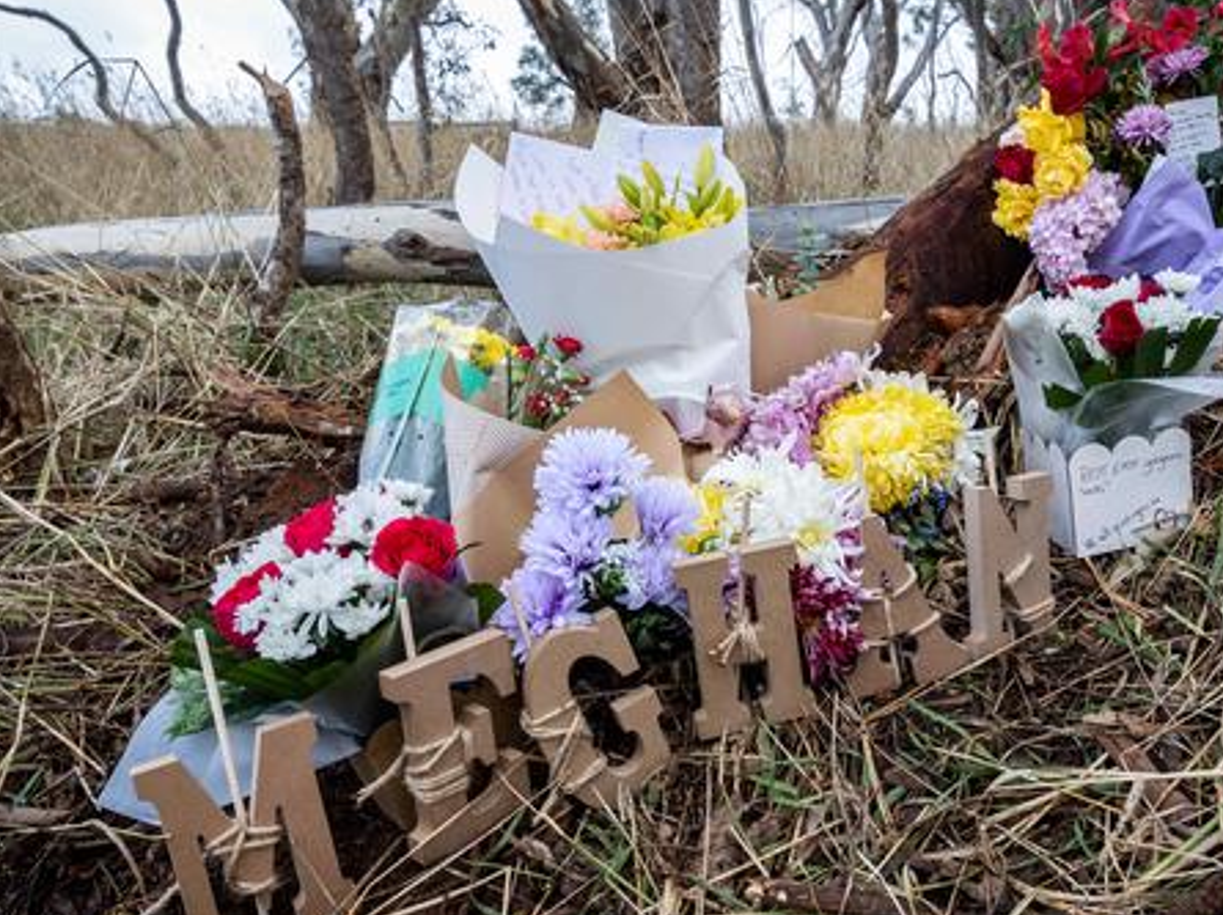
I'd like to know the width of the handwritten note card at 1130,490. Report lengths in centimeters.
11.9

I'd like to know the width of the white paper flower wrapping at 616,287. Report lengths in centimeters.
32.6

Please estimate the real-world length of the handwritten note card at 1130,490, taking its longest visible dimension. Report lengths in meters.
0.173

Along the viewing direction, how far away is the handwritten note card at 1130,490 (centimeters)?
150.0

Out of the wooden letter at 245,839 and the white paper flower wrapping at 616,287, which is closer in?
wooden letter

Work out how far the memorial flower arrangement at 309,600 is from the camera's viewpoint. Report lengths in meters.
1.116

